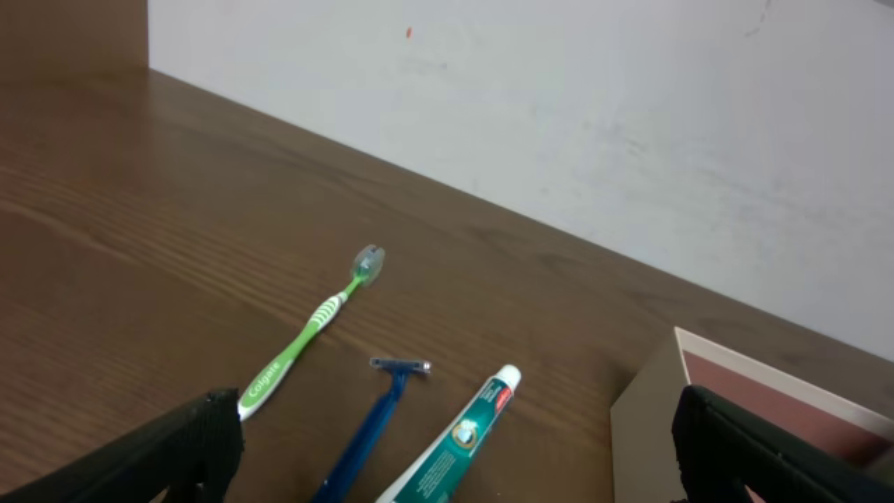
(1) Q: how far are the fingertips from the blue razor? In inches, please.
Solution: around 9.4 inches
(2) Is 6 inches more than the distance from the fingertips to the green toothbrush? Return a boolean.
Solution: false
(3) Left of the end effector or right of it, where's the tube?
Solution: left
